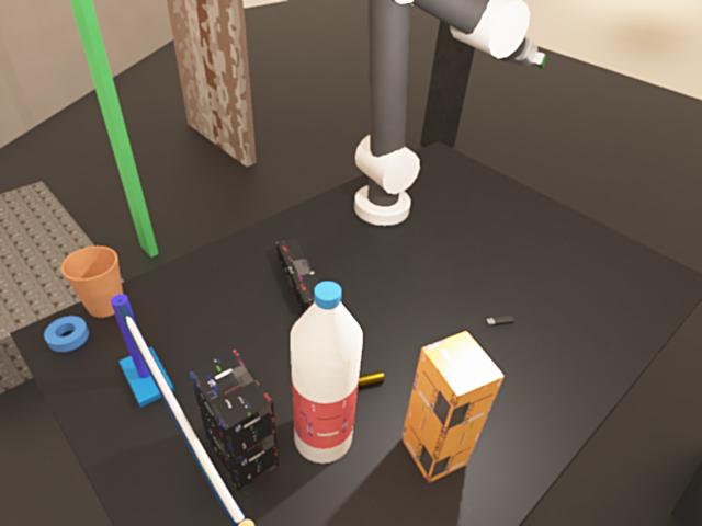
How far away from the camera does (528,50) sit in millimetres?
1076

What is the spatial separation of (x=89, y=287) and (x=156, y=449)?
308 millimetres

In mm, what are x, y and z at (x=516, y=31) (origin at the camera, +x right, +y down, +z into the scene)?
(310, -436, 946)

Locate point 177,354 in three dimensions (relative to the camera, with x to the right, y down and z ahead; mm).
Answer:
(-301, 158, 871)

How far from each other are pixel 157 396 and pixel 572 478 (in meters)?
1.38

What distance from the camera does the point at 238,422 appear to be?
60.2cm

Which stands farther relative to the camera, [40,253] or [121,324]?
[40,253]

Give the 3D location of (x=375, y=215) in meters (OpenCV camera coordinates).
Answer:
(0.057, -0.110, 1.162)

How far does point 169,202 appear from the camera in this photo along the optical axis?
2.62 m

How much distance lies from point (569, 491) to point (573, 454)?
3.186ft

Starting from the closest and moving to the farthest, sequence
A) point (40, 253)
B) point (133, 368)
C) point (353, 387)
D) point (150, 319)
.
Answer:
point (353, 387) → point (133, 368) → point (150, 319) → point (40, 253)

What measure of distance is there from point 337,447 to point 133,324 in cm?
33.2

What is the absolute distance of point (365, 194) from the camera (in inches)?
47.75

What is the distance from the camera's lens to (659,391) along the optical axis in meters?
1.88

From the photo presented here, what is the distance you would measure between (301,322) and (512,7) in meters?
0.71

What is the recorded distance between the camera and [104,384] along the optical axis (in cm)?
81.9

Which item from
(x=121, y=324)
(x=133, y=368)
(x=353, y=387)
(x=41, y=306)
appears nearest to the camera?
(x=353, y=387)

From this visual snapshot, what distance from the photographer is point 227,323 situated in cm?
93.0

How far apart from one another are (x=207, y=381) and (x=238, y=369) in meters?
0.04

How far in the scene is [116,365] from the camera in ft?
2.78

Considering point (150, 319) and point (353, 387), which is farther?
point (150, 319)

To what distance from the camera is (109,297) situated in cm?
90.0
